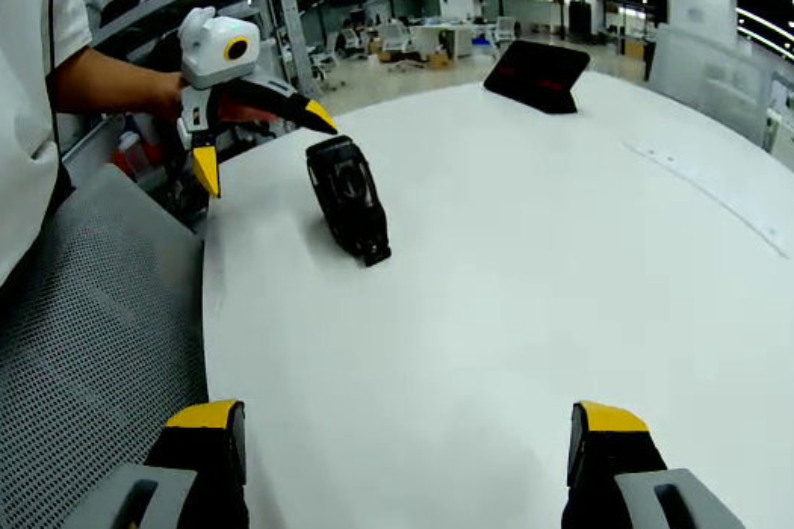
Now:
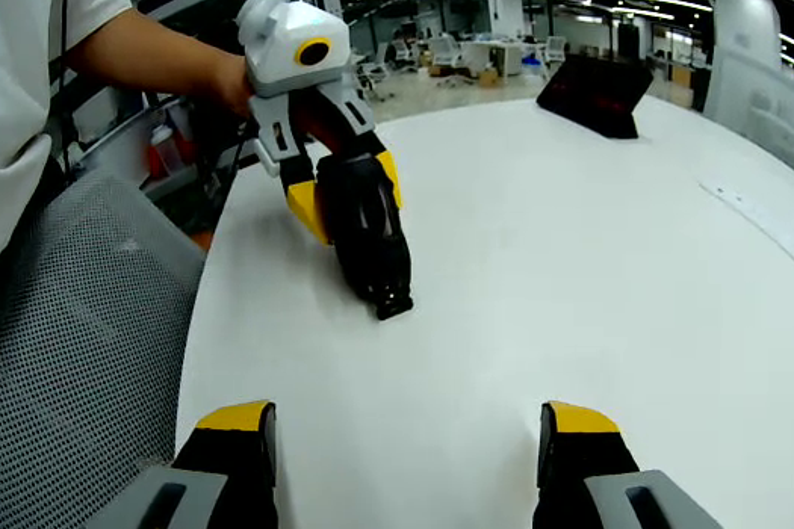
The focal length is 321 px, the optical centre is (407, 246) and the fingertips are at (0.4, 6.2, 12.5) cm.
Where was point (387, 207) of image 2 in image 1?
[368, 180]
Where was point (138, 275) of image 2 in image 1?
[150, 264]
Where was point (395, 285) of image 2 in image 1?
[376, 240]
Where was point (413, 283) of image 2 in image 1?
[390, 240]
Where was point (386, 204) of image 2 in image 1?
[366, 178]
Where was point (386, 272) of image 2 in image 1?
[368, 231]
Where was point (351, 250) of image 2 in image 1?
[342, 215]
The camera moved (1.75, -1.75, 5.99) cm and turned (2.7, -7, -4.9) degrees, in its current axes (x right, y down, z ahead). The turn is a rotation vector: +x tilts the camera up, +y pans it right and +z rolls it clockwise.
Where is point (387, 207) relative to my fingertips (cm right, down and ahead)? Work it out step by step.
Same point in image 1: (368, 180)
Lens distortion: small
Without the rotation = (368, 180) rotated by (-2.7, 7, 4.9) degrees = (413, 195)
Disparity in x = 413 - 387 = 26 px
Pixels from centre = 413 - 407 = 6 px
Depth = (focal length × move right - pixels from centre × move ahead) / disparity = (321 × 1.75 - 6 × 5.99) / 26 = (561.75 - 35.94) / 26 = 525.81 / 26 = 20.2 cm
Right of the camera = (x - centre x) × depth / focal length = (387 - 407) × 20.2 / 321 = -1.3 cm
Down from the camera = (y - centre y) × depth / focal length = (207 - 246) × 20.2 / 321 = -2.5 cm
Offset = (right, down, depth) - fingertips = (-1.3, -2.5, 20.2) - (0.4, 6.2, 12.5) = (-1.7, -8.7, 7.7) cm
Between the fingers? no
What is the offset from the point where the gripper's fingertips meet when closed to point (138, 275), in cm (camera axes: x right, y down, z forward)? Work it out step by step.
Same point in image 1: (150, 264)
Lens distortion: too large to triangulate
Depth by eye ≈ 21.6 cm
Right of the camera ≈ -24.6 cm
Down from the camera ≈ 2.6 cm
Offset = (right, down, depth) - fingertips = (-24.6, 2.6, 21.6) - (0.4, 6.2, 12.5) = (-25.0, -3.6, 9.1) cm
Between the fingers? no
